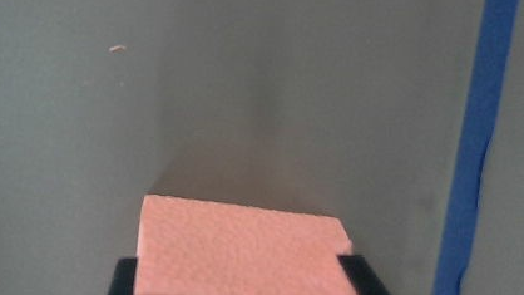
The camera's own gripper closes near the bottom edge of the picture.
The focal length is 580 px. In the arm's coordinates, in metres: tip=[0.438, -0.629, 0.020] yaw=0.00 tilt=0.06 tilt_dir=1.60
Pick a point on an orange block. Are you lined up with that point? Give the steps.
Orange block: pixel (242, 293)
Spot straight below the gripper: (240, 288)
Gap right in the image ~ -0.001 m
Gap up in the image ~ 0.013 m
Image right, in the arm's axes = (cos(yaw), sin(yaw)) = (cos(0.00), sin(0.00)) = (1.000, 0.000)
Image up, in the arm's axes = (-sin(yaw), cos(yaw)) = (0.000, 1.000)
Move = gap right * image right + gap up * image up = -0.001 * (1.000, 0.000) + 0.013 * (0.000, 1.000) = (-0.001, 0.013) m
Target = tip + move = (0.438, -0.629) + (-0.001, 0.013) = (0.437, -0.616) m
Distance to move = sqrt((-0.001)**2 + 0.013**2) = 0.013 m
Lined up (within 0.02 m)? 0.013 < 0.02, so yes
